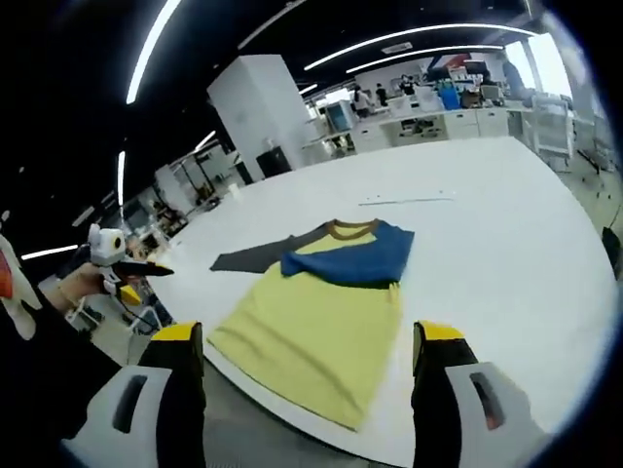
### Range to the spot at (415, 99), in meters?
1.696 m from the camera.

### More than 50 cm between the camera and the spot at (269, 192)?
Yes.

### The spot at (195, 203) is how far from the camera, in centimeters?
Somewhere near 571.6 cm.

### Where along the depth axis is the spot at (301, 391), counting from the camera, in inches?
The depth is 9.2 in.

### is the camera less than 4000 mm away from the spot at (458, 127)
Yes.

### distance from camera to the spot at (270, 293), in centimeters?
44.8 cm or so.

